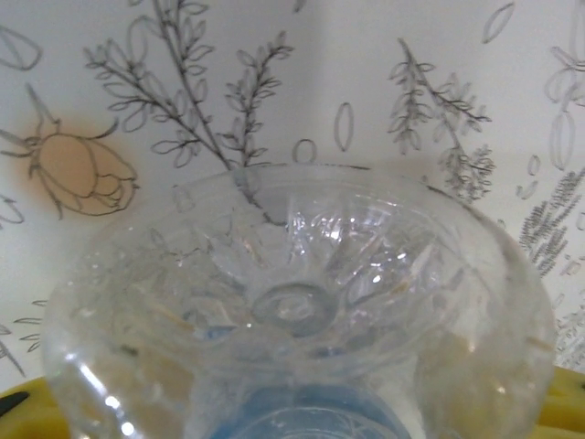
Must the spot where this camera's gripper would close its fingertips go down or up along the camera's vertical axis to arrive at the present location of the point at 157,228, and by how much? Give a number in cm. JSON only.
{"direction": "up", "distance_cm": 3.2}

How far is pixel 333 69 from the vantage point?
3.10 inches

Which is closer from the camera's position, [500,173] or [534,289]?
[500,173]

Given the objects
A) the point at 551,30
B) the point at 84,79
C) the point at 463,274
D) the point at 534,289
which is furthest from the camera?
the point at 534,289

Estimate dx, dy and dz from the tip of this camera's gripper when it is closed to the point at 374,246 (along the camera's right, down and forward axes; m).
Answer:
(0.020, -0.027, 0.007)

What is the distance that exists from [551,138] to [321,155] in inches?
2.99

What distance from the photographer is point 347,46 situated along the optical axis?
0.078m

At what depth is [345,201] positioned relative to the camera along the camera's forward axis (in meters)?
0.093

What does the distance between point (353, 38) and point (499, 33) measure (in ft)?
0.131

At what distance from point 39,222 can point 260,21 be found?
61mm

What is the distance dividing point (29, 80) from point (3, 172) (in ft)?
0.061

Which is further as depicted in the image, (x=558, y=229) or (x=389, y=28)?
(x=558, y=229)

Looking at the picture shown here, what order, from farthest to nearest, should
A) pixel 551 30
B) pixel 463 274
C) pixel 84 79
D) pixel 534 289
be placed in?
pixel 534 289 → pixel 463 274 → pixel 551 30 → pixel 84 79

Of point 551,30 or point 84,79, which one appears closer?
point 84,79

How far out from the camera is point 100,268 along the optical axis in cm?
8.0

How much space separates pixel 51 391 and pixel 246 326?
0.044m

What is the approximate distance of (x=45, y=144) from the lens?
2.67 inches

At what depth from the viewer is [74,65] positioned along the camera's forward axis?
2.52 inches

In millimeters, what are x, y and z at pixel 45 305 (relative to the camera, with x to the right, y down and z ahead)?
(-58, 20, 82)

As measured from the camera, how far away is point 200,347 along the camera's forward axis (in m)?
0.090

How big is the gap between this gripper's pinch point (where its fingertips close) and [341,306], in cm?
1.7

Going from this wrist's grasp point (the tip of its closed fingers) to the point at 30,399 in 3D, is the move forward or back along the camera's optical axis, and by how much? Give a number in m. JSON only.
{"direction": "back", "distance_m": 0.031}

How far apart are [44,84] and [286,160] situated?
0.049m

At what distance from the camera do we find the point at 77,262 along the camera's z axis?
0.260ft

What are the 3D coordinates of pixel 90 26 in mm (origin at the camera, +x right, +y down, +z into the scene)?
(-36, -34, 62)

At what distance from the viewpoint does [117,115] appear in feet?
0.228

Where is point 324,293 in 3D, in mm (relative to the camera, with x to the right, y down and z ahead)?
(8, 20, 100)
